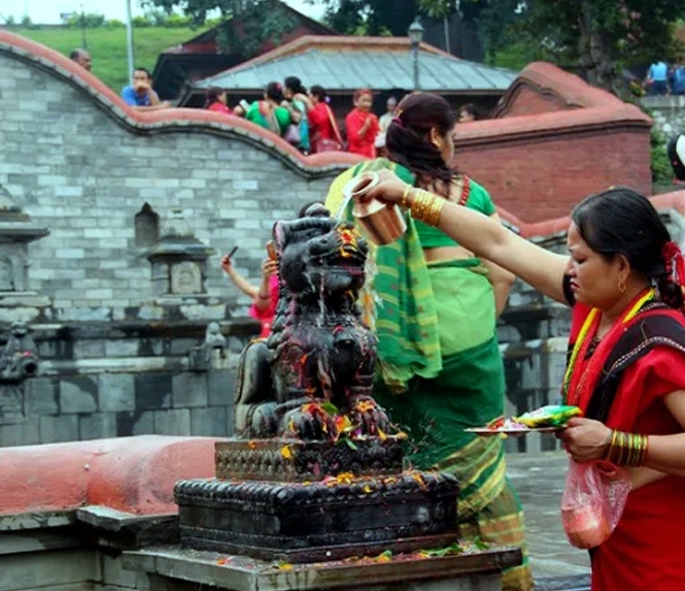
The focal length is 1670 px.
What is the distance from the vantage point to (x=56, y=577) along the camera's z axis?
204 inches

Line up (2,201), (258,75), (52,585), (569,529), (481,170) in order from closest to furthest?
(569,529), (52,585), (2,201), (481,170), (258,75)

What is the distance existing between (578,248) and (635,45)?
25.7m

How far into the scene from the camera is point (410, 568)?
13.1 feet

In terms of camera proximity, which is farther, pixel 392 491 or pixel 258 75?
pixel 258 75

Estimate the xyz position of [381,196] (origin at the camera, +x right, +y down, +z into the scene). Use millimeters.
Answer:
(107, -271, 4582)

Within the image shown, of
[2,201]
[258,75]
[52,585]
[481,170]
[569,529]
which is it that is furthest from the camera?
[258,75]

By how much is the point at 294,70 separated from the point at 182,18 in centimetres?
3752

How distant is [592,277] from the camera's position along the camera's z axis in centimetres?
392

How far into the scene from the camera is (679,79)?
30969 mm

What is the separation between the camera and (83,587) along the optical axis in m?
5.21

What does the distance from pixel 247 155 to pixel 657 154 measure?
7186mm

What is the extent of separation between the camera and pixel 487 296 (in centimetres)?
536

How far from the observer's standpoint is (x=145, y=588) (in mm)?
4691

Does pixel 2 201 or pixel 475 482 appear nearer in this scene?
pixel 475 482

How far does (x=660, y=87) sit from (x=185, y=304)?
1664cm

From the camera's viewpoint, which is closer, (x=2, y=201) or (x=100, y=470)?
(x=100, y=470)

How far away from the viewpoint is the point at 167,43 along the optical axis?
198 feet

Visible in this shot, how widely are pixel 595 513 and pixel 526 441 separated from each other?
12011mm

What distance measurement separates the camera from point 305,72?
32.8 metres

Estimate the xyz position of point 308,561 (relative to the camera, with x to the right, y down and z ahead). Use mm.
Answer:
(-80, 625, 3928)

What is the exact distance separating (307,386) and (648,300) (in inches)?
35.3

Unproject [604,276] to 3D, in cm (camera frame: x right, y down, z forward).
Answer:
(61, -4, 391)
